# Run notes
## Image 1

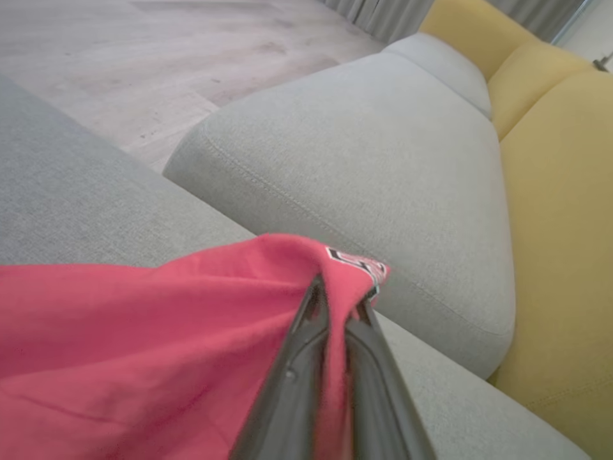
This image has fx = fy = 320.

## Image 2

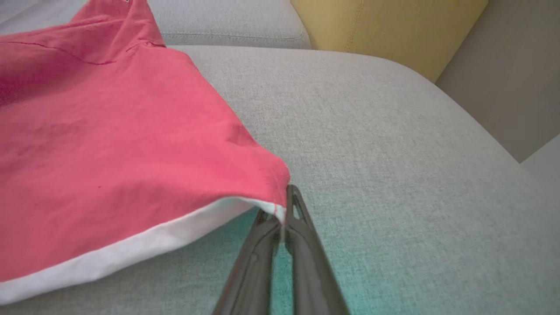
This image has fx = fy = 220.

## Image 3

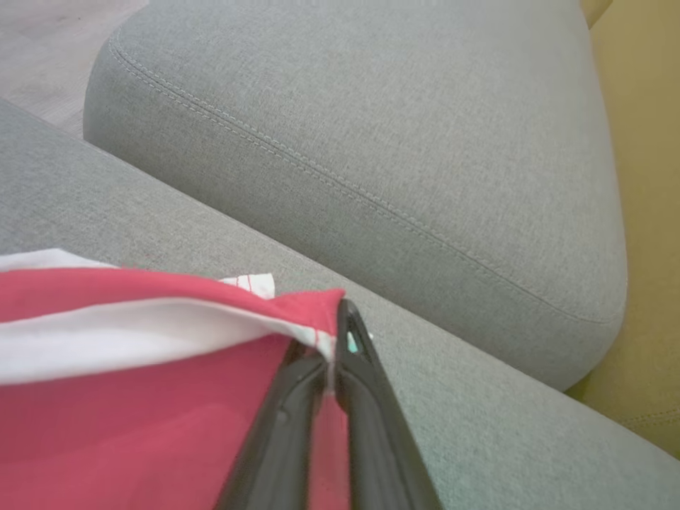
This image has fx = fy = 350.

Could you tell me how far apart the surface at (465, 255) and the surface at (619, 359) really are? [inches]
9.3 inches
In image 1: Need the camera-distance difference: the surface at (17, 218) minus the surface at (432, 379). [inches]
-2.0 inches
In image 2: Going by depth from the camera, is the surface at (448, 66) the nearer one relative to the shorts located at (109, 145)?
no
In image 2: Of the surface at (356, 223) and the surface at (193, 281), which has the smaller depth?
the surface at (193, 281)
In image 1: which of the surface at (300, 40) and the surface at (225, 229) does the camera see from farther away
the surface at (300, 40)
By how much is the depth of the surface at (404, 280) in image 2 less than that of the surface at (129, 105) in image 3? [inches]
6.1 inches
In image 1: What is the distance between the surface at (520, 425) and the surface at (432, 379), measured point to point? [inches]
4.5 inches
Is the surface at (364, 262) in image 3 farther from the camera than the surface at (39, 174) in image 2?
yes
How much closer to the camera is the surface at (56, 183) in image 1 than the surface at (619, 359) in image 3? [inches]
4.9 inches
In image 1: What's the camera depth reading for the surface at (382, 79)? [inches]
33.0 inches
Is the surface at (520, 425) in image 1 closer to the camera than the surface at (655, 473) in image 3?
no
